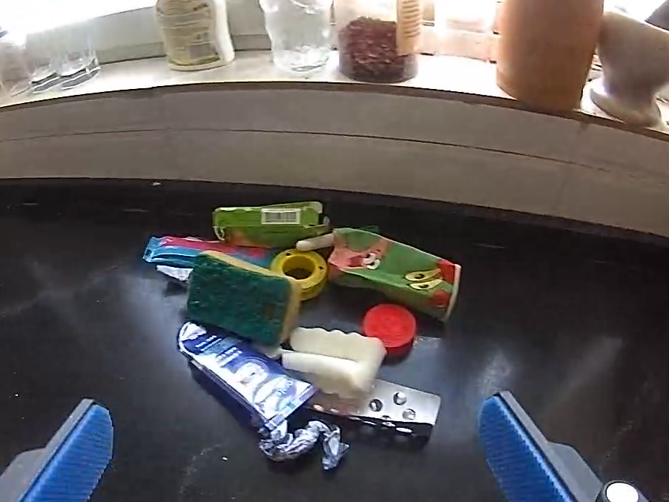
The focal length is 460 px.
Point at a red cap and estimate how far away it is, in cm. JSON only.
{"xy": [389, 325], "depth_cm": 40.4}
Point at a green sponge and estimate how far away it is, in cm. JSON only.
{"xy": [242, 296], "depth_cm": 39.8}
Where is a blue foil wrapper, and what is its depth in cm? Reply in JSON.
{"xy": [247, 373], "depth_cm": 36.7}
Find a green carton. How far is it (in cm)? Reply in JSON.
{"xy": [268, 220], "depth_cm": 46.4}
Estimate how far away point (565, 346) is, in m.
0.385
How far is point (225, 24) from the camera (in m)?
0.431
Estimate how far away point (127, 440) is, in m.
0.366
